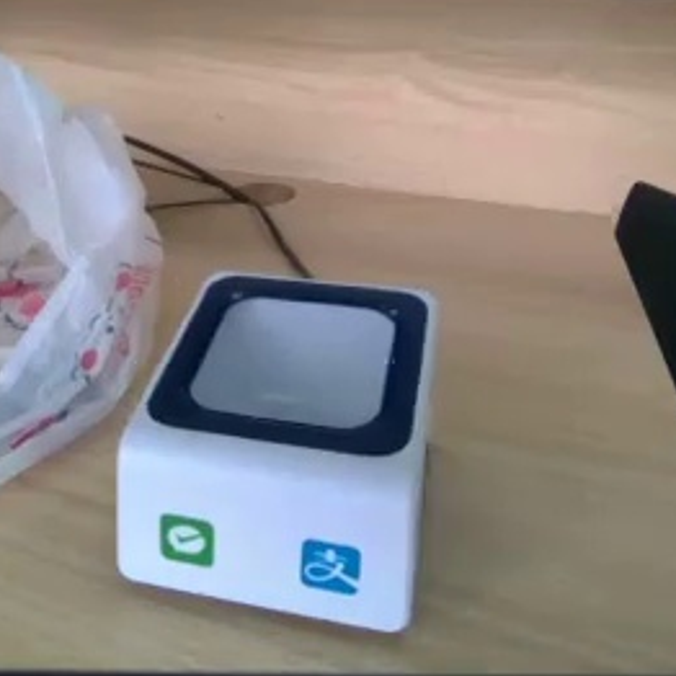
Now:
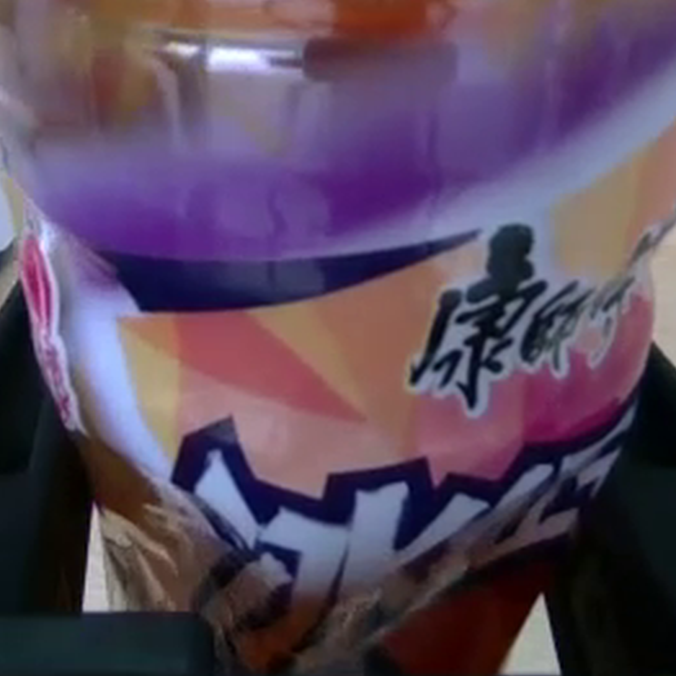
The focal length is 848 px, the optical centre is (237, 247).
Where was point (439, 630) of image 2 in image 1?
out of view
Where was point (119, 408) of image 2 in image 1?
out of view
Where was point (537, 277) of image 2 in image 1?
out of view
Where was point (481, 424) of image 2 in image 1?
out of view
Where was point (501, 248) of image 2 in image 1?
out of view
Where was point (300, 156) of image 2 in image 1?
out of view
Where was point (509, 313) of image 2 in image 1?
out of view
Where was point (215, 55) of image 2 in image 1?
out of view
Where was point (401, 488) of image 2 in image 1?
out of view
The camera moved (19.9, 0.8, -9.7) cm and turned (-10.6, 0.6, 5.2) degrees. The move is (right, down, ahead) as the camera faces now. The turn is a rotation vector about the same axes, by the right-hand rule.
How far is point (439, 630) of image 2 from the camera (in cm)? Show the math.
In image 1: out of view, so can't triangulate
Depth ≈ 8.0 cm
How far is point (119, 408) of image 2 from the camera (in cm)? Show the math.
In image 1: out of view, so can't triangulate
Depth ≈ 7.3 cm
